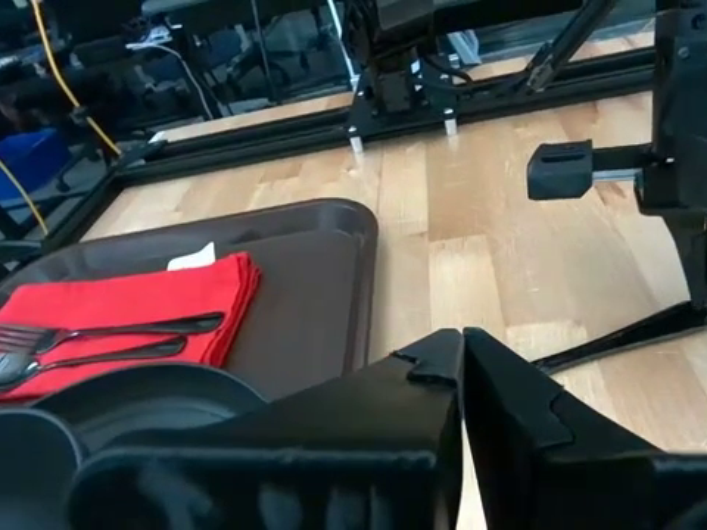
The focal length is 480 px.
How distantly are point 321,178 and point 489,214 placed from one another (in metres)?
0.200

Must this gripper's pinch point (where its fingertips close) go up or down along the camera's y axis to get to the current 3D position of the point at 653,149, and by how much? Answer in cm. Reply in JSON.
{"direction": "up", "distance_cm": 7.9}

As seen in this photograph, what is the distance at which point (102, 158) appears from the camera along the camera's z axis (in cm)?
338.0

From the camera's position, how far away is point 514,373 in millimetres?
78

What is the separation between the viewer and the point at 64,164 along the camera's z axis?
3355 millimetres

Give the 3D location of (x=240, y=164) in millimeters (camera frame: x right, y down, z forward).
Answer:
(-134, -122, 594)

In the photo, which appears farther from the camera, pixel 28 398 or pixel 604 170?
pixel 28 398

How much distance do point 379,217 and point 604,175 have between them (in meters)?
0.216

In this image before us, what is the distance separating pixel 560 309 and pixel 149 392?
0.259 m

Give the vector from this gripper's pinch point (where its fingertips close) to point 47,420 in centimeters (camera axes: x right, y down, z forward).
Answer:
(-15.3, 4.7, 11.1)

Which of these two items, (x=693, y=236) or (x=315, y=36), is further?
(x=315, y=36)

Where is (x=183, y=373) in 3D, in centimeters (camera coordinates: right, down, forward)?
(-9.9, 6.4, 29.2)

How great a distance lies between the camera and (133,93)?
10.476 ft

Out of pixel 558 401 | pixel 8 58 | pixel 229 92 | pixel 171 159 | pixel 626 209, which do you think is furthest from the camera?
pixel 229 92

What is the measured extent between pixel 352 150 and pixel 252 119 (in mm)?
216

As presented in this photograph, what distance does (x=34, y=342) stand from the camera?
1.314 ft

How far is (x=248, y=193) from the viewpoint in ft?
1.747

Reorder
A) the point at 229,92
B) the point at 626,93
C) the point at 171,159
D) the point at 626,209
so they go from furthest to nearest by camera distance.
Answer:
the point at 229,92
the point at 171,159
the point at 626,93
the point at 626,209

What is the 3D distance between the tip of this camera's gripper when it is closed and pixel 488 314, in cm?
21.0

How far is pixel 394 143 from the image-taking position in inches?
20.97

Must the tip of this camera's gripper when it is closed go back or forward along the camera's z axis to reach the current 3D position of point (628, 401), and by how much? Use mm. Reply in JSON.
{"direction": "forward", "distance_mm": 125}

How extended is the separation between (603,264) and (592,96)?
0.266 meters

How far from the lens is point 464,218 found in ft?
1.290

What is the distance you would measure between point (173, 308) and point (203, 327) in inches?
1.64

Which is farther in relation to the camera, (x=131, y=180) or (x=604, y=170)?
(x=131, y=180)

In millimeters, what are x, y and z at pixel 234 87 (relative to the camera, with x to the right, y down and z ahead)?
(-779, -1182, 3276)

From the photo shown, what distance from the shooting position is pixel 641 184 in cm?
22.9
